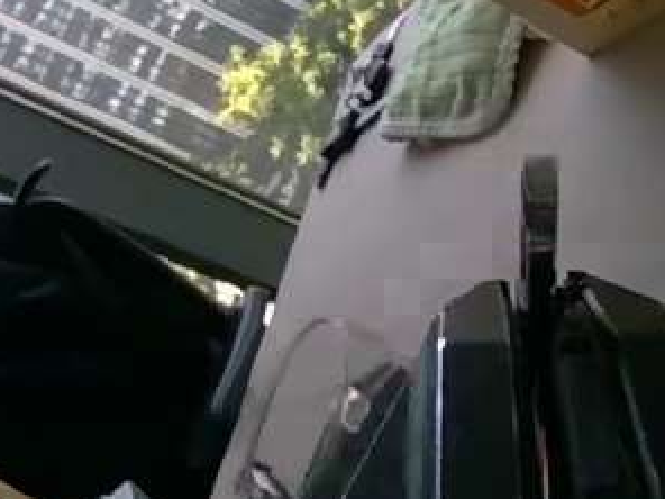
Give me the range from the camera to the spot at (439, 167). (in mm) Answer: approx. 576mm
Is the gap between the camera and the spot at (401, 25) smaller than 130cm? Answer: yes
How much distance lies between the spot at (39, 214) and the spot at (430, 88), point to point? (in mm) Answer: approx. 551mm
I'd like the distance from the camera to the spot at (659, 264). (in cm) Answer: approx. 32.9cm
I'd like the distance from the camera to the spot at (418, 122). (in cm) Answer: approx. 59.6cm
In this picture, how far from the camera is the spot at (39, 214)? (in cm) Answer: approx. 98.5cm
